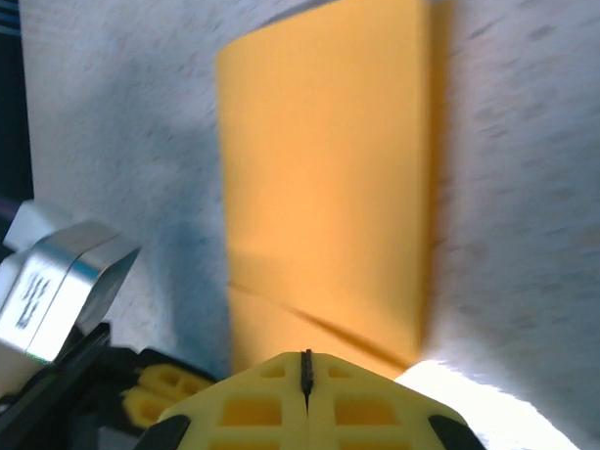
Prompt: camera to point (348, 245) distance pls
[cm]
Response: About 12.1 cm.

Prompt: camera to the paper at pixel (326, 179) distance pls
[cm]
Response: Looks like 12.5 cm.

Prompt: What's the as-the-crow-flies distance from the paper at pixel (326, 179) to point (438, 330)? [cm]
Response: My estimate is 5.7 cm.

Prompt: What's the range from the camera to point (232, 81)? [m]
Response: About 0.156 m.

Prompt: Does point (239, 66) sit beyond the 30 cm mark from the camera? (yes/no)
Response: No

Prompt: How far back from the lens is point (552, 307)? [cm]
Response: Close to 8.4 cm.

